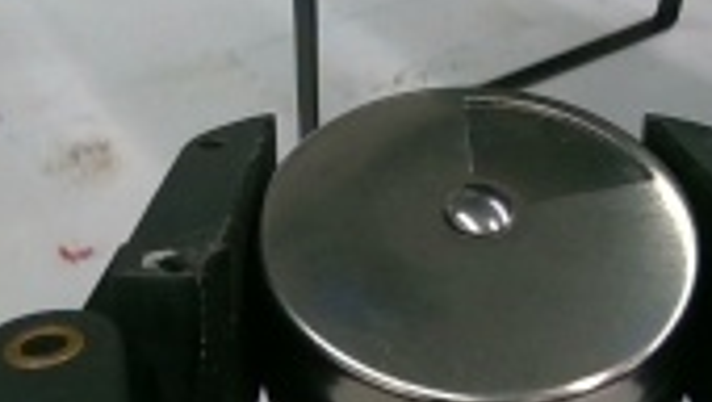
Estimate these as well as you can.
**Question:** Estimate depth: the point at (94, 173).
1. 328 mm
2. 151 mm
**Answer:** 1. 328 mm

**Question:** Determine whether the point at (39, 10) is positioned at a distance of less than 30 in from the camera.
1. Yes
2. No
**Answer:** 1. Yes

